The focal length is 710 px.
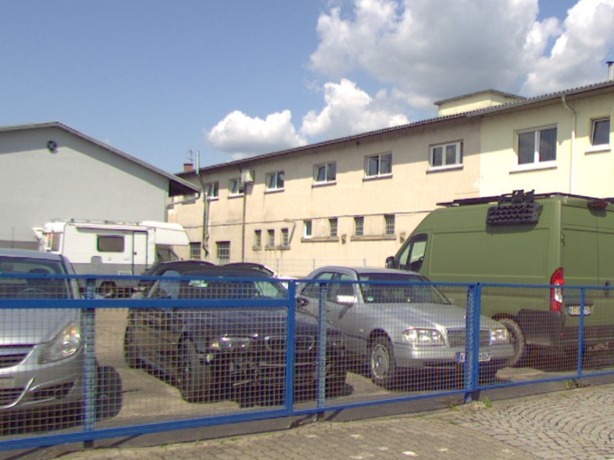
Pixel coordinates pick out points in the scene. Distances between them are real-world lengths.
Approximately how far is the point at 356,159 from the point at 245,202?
1034cm

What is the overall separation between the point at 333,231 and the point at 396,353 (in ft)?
85.4

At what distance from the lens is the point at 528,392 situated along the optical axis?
8.09 m

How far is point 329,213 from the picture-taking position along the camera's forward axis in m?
34.4

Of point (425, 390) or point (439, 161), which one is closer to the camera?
point (425, 390)

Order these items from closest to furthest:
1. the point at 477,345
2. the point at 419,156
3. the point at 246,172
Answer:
the point at 477,345 < the point at 419,156 < the point at 246,172

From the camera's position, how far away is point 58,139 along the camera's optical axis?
111ft

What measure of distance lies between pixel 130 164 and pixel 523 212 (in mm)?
27740

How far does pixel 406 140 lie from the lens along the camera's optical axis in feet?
98.3

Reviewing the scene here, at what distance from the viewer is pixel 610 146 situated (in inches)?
850

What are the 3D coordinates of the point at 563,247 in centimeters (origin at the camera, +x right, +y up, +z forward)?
(364, -23, 976)

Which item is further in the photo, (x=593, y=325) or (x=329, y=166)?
(x=329, y=166)

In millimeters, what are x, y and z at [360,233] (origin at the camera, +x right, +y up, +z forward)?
(2489, -168, 32439)

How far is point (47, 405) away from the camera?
5832 mm

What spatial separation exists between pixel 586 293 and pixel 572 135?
51.5ft

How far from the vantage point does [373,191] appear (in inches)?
1244

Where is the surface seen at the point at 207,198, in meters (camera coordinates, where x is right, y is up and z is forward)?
(-5.94, 1.80, 45.32)

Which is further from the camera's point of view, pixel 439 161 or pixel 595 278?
pixel 439 161

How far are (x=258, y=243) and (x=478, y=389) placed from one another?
33.3 m

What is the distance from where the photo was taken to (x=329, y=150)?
3463cm

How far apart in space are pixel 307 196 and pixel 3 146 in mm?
13400

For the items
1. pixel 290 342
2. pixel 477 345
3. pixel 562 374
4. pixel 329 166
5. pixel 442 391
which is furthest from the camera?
pixel 329 166

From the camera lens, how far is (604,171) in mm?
21749
